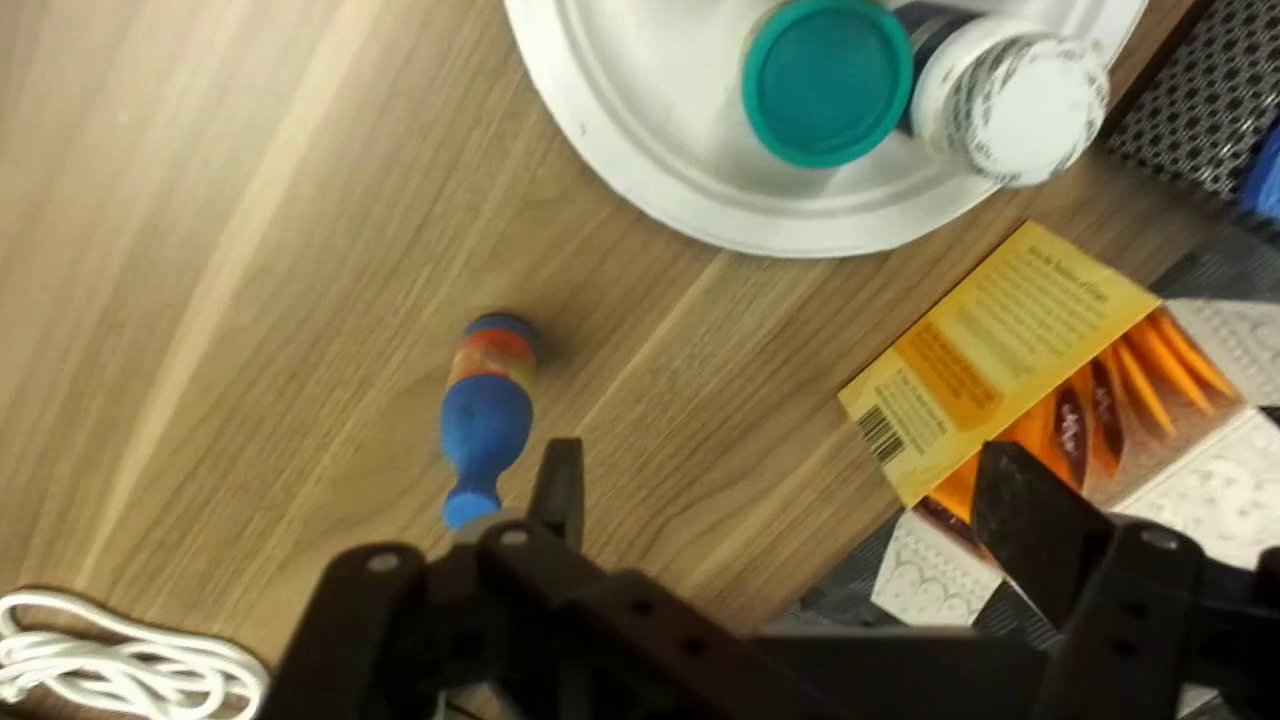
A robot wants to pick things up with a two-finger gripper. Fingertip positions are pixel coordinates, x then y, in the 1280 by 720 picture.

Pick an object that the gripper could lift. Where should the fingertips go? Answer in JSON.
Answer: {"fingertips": [[423, 430], [539, 476]]}

